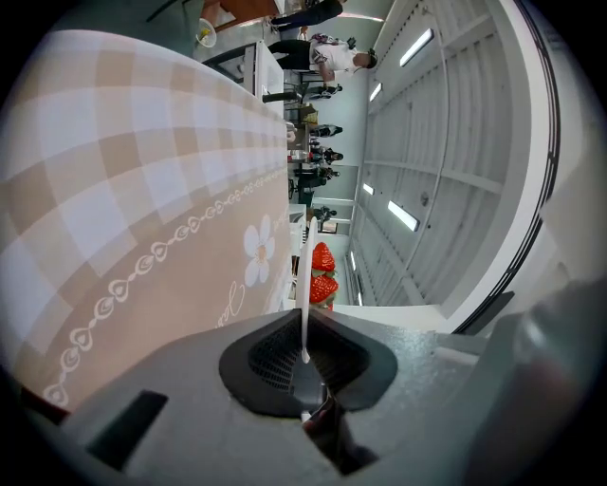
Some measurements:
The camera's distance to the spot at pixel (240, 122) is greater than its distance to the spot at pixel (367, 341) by 5 inches.
